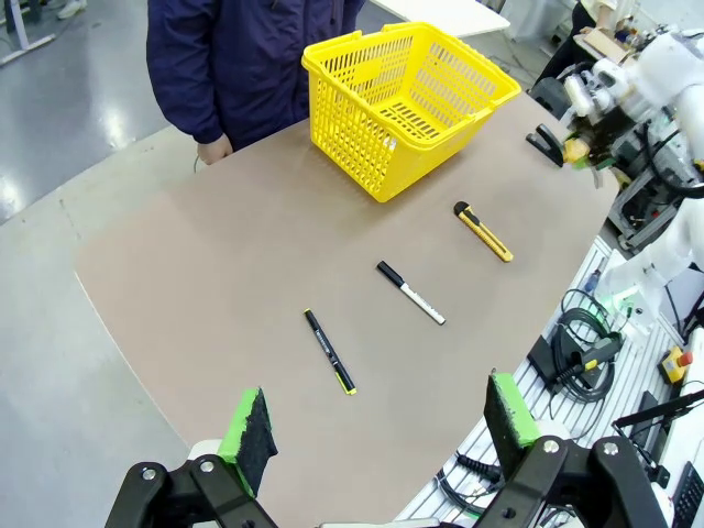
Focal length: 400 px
(1) The black stapler seen at (546, 144) vs the basket seen at (364, 133): how much deeper into the scene is the first? Round it. Write numbers in words.
Solution: Thirty-two centimetres
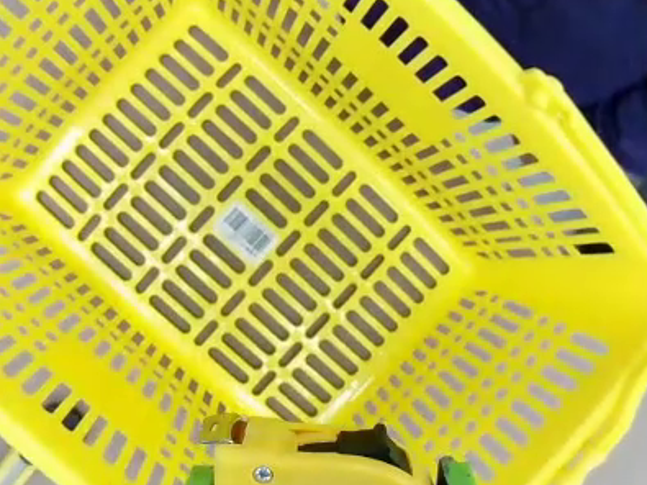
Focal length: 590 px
(2) Point (461, 153) vs point (534, 464): how much deeper into the scene is the first? Round it. Write numbers in words.
Solution: Five centimetres
